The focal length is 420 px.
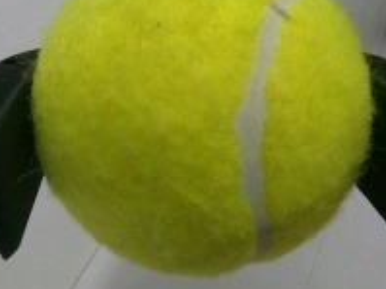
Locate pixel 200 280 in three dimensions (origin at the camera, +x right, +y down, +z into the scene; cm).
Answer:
(0.3, 6.1, 19.6)

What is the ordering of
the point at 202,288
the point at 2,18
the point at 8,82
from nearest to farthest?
1. the point at 8,82
2. the point at 202,288
3. the point at 2,18

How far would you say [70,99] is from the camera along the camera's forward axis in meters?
0.06

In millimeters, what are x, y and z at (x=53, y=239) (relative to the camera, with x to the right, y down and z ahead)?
(-62, 42, 185)

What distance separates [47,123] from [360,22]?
0.30 meters

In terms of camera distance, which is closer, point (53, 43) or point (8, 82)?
point (53, 43)

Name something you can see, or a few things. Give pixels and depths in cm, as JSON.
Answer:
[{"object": "ball", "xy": [204, 105], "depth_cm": 5.3}]

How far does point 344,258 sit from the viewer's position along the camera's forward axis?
0.714ft

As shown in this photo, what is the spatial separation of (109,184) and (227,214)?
0.056 ft

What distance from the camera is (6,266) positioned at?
17.5 centimetres

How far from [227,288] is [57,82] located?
0.515 feet

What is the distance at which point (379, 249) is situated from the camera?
0.740 feet

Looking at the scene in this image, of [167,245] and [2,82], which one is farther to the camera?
[2,82]

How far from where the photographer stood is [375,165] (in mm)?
95

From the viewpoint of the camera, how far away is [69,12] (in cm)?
6.3

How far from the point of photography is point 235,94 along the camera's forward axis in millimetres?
54

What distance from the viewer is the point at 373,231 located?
230 mm
